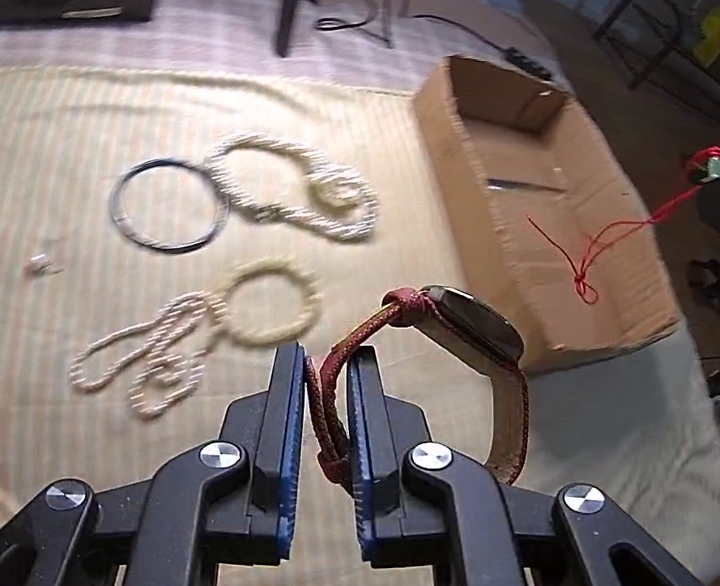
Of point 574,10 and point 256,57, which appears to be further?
point 574,10

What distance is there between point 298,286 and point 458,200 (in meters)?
0.133

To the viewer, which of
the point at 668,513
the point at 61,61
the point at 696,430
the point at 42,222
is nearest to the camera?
the point at 42,222

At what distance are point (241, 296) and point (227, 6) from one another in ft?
0.989

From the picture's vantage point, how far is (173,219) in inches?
11.37

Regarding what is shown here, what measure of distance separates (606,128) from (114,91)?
4.858 feet

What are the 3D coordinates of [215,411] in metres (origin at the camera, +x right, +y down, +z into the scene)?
(-0.075, 0.064, 0.253)

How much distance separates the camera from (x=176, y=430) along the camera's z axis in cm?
23.9

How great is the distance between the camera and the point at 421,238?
0.362 m

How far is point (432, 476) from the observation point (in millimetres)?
74

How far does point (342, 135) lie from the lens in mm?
379

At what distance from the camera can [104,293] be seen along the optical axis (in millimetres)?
252

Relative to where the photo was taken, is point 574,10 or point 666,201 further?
point 574,10

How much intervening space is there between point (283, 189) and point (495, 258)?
149 millimetres

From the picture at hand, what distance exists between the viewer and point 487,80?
0.416m

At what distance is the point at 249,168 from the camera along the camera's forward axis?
330mm

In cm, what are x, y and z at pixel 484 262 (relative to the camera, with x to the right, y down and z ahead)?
(8.3, -1.9, 32.5)

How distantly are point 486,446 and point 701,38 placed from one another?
2.263 metres

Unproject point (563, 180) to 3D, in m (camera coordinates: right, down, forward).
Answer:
(0.203, -0.106, 0.460)

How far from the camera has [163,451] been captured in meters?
0.232

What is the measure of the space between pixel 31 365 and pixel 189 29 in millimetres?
310

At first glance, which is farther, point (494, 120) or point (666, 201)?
point (666, 201)

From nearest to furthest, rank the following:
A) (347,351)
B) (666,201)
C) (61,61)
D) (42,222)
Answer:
(347,351) → (42,222) → (61,61) → (666,201)
